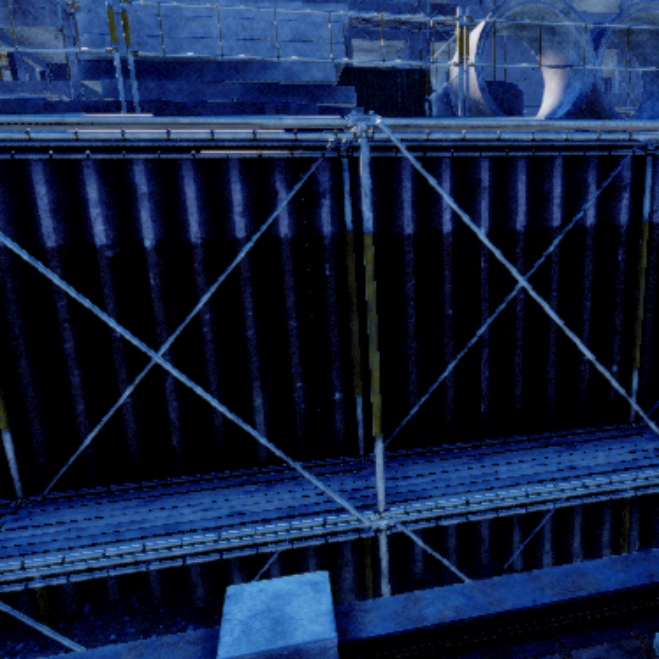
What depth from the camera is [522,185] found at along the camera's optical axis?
700 cm

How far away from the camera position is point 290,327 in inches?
279

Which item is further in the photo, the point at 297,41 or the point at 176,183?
the point at 297,41

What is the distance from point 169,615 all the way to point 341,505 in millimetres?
3089

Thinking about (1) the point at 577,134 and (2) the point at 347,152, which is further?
(2) the point at 347,152

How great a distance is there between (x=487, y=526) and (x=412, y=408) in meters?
2.21

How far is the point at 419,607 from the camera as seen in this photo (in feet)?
10.7

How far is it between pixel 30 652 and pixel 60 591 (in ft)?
2.29

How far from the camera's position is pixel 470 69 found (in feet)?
24.3

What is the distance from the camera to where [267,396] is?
730cm

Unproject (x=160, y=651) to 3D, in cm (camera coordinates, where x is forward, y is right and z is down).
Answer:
(319, -90, 178)

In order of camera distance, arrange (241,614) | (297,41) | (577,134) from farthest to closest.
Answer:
1. (297,41)
2. (577,134)
3. (241,614)

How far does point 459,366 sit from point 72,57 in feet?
91.0

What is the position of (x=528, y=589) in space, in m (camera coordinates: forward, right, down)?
(3.28, 1.25, 1.63)

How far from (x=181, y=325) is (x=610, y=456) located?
219 inches

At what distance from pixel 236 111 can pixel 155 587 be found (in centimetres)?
635

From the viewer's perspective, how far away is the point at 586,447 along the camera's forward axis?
23.2ft

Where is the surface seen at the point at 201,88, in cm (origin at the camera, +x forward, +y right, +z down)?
(976, -197, -386)

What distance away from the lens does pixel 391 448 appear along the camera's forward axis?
7.62 metres

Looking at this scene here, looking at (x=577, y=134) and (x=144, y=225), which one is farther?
(x=144, y=225)

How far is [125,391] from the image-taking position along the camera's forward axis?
7081 millimetres

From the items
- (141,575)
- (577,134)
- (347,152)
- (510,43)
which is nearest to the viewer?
(577,134)

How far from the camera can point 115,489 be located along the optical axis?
7.14 meters
